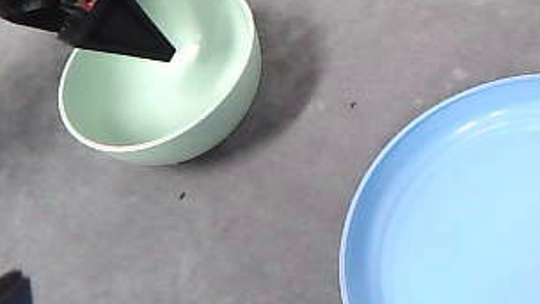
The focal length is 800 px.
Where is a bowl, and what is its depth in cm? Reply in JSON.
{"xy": [135, 109], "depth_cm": 54.2}
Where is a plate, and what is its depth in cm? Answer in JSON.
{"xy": [498, 221], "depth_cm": 41.7}
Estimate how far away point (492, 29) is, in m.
0.497
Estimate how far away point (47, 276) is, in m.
0.500
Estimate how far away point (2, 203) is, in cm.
54.7
